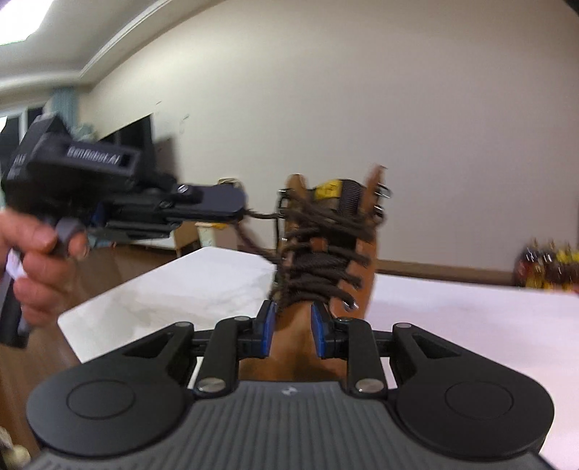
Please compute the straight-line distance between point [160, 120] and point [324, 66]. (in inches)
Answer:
Somewhere around 76.0 inches.
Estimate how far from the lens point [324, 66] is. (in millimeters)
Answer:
About 1656 millimeters from the camera.
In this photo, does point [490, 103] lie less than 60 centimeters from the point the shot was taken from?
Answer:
no
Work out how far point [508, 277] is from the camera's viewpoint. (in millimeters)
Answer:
About 1493 millimeters.
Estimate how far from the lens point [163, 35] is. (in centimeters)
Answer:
About 215.4 centimeters from the camera.
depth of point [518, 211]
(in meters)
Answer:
Point [518, 211] sits about 1.350 meters away.
